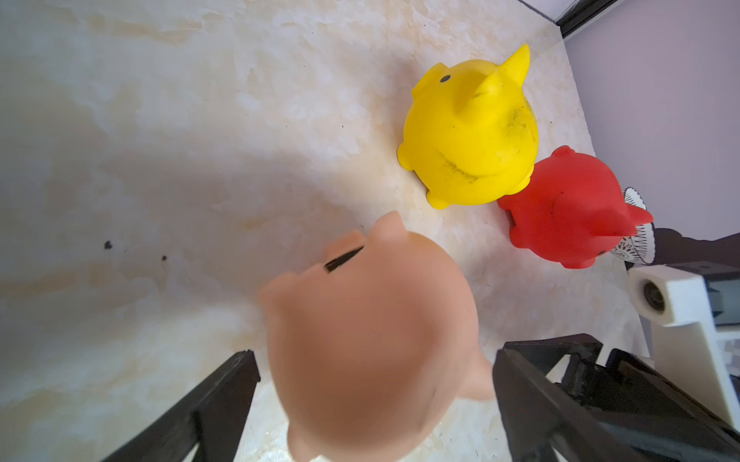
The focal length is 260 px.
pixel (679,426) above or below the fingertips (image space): below
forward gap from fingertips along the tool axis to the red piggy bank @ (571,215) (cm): 16.7
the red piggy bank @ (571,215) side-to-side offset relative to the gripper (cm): 19.6 right
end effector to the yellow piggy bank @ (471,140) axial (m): 0.127
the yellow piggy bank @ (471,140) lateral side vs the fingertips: right
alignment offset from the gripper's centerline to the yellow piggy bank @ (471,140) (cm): 7.1 right, 5.3 up
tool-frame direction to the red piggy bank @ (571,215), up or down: down
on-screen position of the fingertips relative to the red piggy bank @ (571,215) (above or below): below
